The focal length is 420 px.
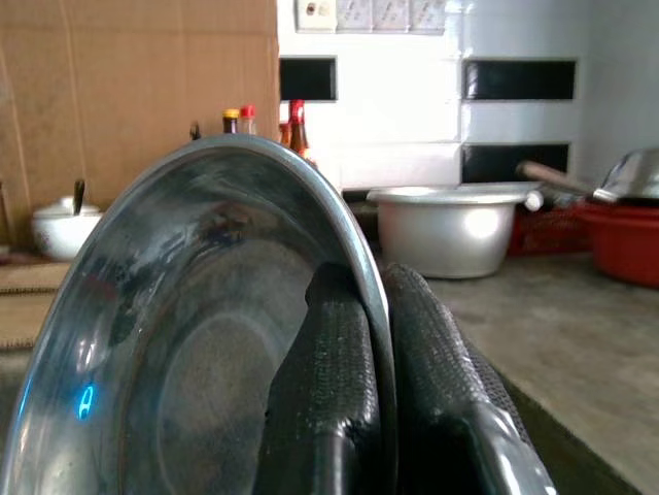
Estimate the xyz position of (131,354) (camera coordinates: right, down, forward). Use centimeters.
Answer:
(-8.1, 4.6, 17.1)

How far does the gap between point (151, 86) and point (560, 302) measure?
828mm

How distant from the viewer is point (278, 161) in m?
0.108

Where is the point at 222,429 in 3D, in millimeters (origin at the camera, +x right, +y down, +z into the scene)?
(-37, 66, 146)

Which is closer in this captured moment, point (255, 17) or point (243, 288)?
point (243, 288)

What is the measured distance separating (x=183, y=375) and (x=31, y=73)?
92.5 centimetres

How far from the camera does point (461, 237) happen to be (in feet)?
1.930

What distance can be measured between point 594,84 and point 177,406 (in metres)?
1.108

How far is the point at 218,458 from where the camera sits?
0.143 metres

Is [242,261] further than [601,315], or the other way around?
[601,315]

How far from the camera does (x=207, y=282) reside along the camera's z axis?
0.168 metres

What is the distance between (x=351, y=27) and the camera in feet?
2.931

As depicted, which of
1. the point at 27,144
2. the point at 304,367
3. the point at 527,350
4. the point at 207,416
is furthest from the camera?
the point at 27,144

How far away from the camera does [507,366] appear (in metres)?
0.347

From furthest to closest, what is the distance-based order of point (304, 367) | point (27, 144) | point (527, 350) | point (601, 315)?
point (27, 144)
point (601, 315)
point (527, 350)
point (304, 367)

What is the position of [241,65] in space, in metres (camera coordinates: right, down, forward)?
(-0.182, -0.363, 0.869)

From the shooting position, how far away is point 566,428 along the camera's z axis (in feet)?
0.870

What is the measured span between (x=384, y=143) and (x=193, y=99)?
422 millimetres

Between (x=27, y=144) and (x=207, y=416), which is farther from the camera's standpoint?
(x=27, y=144)

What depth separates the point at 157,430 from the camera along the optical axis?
161mm

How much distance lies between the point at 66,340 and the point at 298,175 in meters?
0.127

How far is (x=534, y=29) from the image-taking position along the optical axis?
0.943 m
